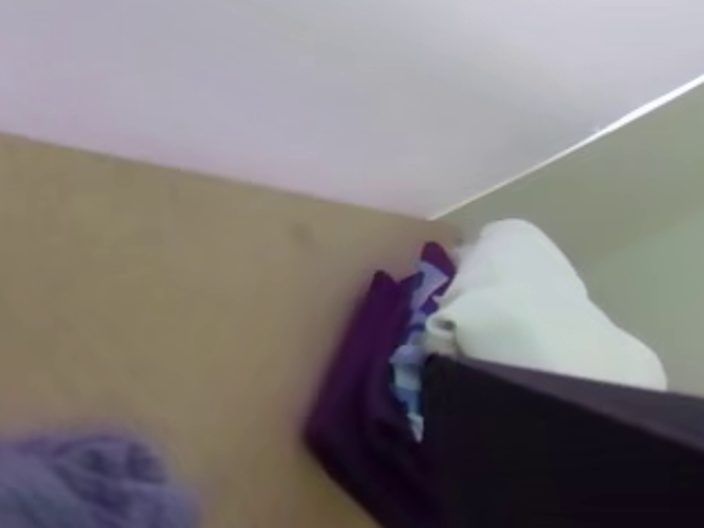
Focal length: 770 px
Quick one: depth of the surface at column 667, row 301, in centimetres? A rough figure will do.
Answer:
I'd say 194 centimetres.
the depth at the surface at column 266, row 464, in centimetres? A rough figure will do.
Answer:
The depth is 51 centimetres.
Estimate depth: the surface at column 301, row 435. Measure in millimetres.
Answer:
Depth: 549 millimetres.
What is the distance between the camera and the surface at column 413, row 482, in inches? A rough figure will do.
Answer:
I'd estimate 22 inches.
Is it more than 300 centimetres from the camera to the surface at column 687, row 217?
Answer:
No
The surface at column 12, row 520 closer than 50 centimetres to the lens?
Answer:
Yes
